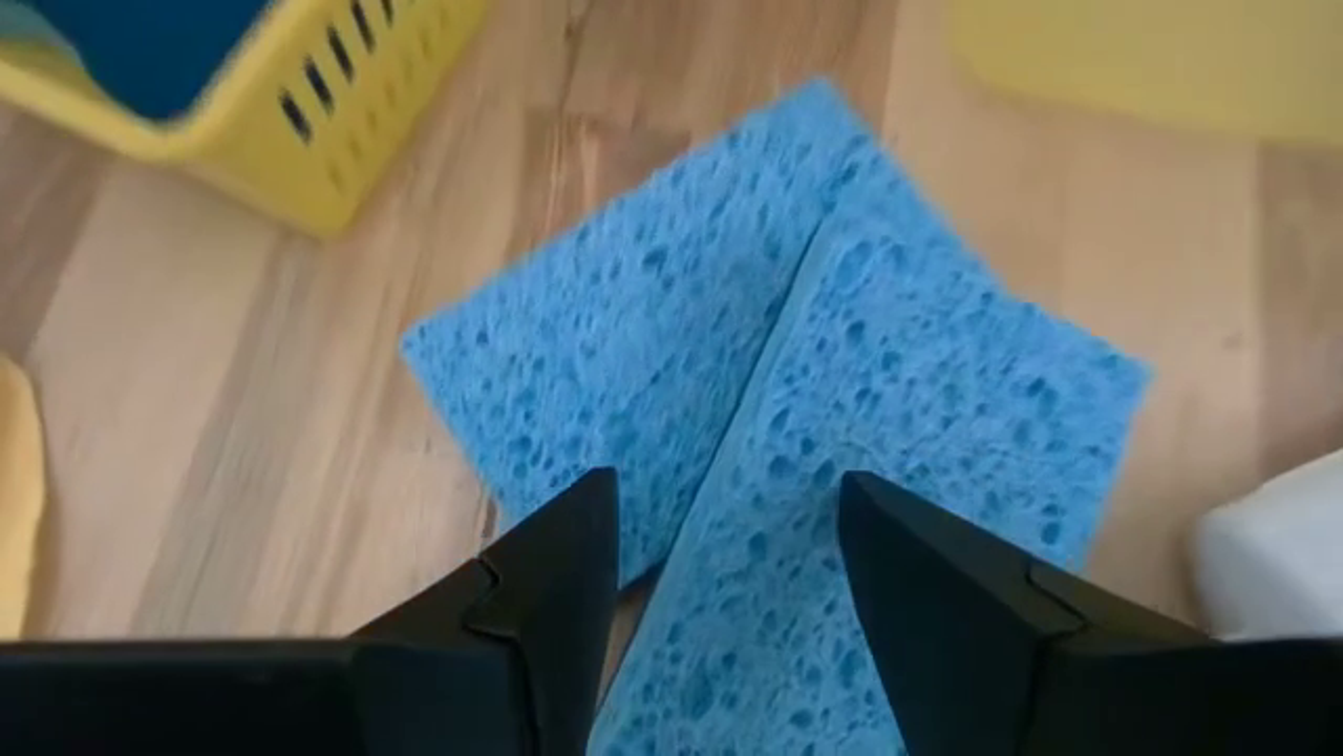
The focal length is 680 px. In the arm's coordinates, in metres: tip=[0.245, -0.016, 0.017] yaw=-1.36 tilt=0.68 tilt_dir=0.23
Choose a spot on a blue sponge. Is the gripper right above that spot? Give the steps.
Blue sponge: pixel (926, 385)
Where the gripper would land: (735, 511)
Offset right in the image: about 0.033 m
Offset up in the image: about 0.021 m
Image right, in the arm's axes = (cos(yaw), sin(yaw)) = (cos(-1.36), sin(-1.36)) = (0.209, -0.978)
Image up, in the arm's axes = (-sin(yaw), cos(yaw)) = (0.978, 0.209)
Move = offset right * image right + offset up * image up = 0.033 * (0.209, -0.978) + 0.021 * (0.978, 0.209) = (0.027, -0.028) m
Goal = tip + move = (0.245, -0.016) + (0.027, -0.028) = (0.272, -0.044) m
Length of the move = sqrt(0.027^2 + (-0.028)^2) = 0.039 m
Lined up (within 0.02 m)? 0.039 >= 0.02, so no
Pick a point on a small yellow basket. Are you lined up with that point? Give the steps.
Small yellow basket: pixel (290, 135)
Where the gripper would land: (735, 511)
Offset right in the image: about -0.082 m
Offset up in the image: about 0.068 m
Image right, in the arm's axes = (cos(yaw), sin(yaw)) = (cos(-1.36), sin(-1.36)) = (0.209, -0.978)
Image up, in the arm's axes = (-sin(yaw), cos(yaw)) = (0.978, 0.209)
Move = offset right * image right + offset up * image up = -0.082 * (0.209, -0.978) + 0.068 * (0.978, 0.209) = (0.049, 0.094) m
Goal = tip + move = (0.245, -0.016) + (0.049, 0.094) = (0.294, 0.078) m
Length of the move = sqrt(0.049^2 + 0.094^2) = 0.106 m
Lined up (within 0.02 m)? 0.106 >= 0.02, so no
